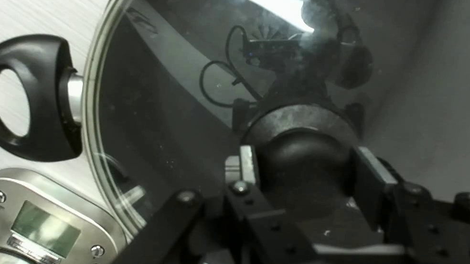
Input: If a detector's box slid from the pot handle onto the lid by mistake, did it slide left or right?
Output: right
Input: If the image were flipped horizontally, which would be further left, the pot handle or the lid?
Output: the lid
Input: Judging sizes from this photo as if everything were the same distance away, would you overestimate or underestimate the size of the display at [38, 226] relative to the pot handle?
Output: underestimate
